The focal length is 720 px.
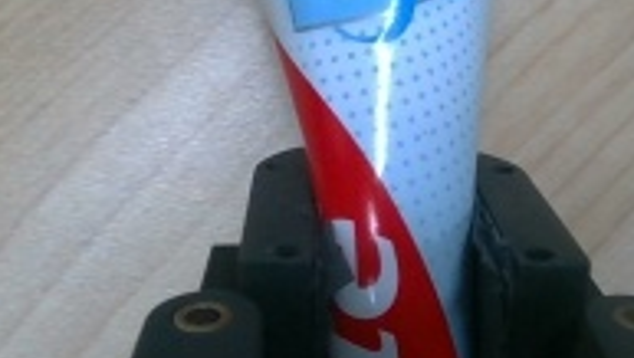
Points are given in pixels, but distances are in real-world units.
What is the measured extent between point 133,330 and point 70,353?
0.037 ft

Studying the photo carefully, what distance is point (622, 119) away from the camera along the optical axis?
12.5cm

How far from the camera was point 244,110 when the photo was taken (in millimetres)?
125

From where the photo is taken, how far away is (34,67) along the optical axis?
0.125 meters

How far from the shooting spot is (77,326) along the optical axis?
4.79 inches

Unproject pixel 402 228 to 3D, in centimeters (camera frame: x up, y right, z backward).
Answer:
(-0.6, 1.0, -8.4)

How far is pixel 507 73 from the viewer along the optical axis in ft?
0.412

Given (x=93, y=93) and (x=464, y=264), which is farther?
(x=93, y=93)

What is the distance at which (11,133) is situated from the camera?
124 mm

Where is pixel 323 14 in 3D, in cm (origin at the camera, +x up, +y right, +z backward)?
(1.9, 0.1, -8.4)

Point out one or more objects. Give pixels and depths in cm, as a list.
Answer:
- tube (382, 156): 8.3 cm

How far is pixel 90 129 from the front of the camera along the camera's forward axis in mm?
124

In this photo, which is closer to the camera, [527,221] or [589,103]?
[527,221]

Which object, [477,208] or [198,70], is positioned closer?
[477,208]

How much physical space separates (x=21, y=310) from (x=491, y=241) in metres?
0.082

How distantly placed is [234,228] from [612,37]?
75 mm

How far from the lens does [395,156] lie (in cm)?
8.3

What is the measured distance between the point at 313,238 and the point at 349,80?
0.062ft
